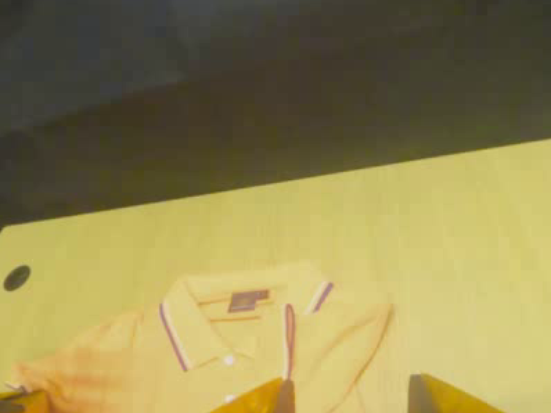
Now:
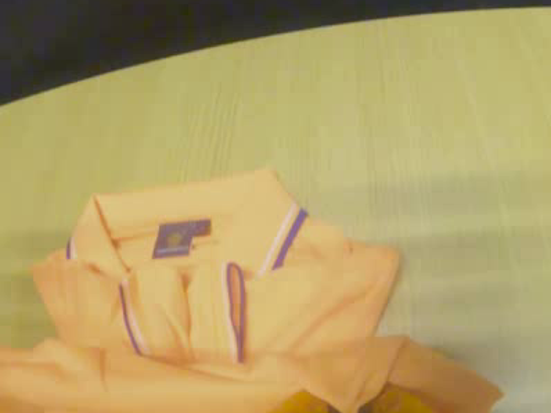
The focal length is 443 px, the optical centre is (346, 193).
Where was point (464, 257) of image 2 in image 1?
[434, 304]
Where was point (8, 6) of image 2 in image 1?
[108, 132]
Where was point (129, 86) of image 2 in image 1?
[199, 206]
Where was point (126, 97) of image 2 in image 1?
[198, 213]
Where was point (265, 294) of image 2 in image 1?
[304, 339]
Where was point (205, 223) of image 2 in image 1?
[265, 292]
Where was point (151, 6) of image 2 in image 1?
[220, 149]
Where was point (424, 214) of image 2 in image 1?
[408, 282]
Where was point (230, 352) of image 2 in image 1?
[284, 361]
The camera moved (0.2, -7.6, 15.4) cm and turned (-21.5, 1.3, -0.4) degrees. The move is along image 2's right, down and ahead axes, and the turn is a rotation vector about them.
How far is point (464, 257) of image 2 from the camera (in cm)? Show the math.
In image 1: (434, 304)
Lens distortion: too large to triangulate
Estimated depth ≈ 24.7 cm
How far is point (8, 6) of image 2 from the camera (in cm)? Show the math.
In image 1: (108, 132)
Lens distortion: too large to triangulate
Estimated depth ≈ 31.5 cm
